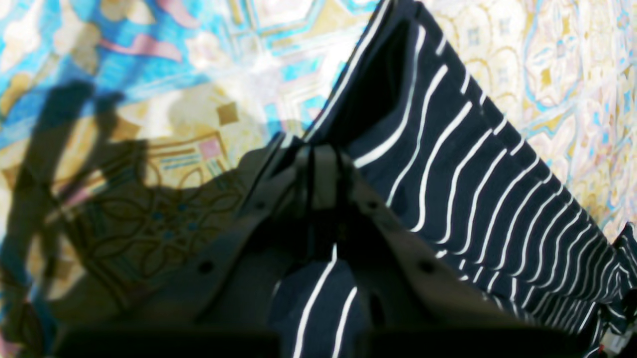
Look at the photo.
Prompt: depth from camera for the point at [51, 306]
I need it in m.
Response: 0.092 m

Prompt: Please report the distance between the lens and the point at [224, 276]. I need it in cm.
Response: 6.1 cm

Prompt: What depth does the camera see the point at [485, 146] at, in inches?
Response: 6.6 in

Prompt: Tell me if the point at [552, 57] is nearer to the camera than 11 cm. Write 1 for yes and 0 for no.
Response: 0

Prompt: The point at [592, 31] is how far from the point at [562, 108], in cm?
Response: 6.7 cm

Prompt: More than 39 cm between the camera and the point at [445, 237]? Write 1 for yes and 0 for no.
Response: 0

